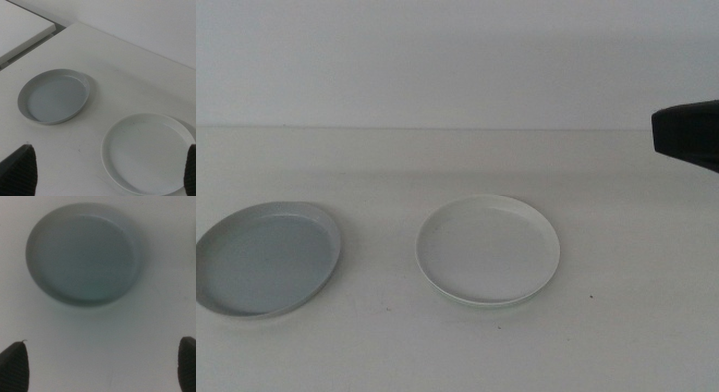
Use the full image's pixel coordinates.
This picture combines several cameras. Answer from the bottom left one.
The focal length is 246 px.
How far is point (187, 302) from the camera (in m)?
0.379
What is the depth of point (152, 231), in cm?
42.5
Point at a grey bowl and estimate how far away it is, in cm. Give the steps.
Location: (84, 253)
Edge pixels: (25, 254), (144, 254)
Apparent size = 144 - 25 = 119 px
Actual size ≈ 18.8 cm
Distance = focal length × actual size / apparent size = 246 × 18.8 / 119 = 38.9 cm
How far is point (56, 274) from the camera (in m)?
0.376
